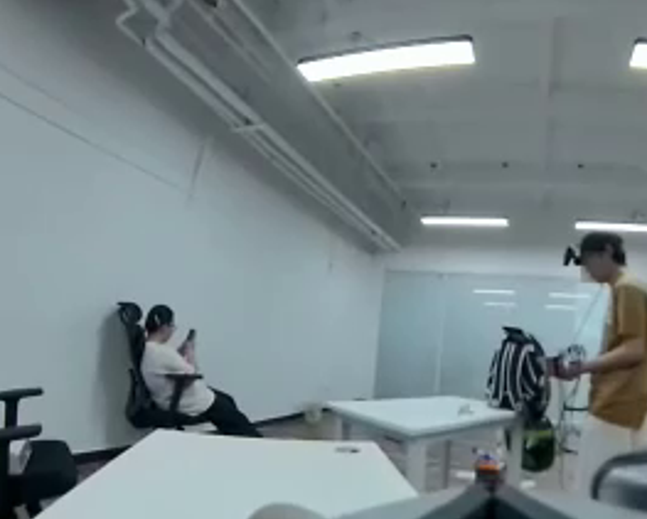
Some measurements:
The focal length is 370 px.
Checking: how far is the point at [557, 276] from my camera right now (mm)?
About 4179 mm.
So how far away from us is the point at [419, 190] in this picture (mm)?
About 5299 mm.
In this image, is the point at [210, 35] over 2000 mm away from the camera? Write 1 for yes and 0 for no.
1
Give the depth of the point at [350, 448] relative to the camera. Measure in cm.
About 87.7 cm.
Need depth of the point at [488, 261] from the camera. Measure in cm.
About 480.3 cm.
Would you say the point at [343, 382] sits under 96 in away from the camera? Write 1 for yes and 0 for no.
0
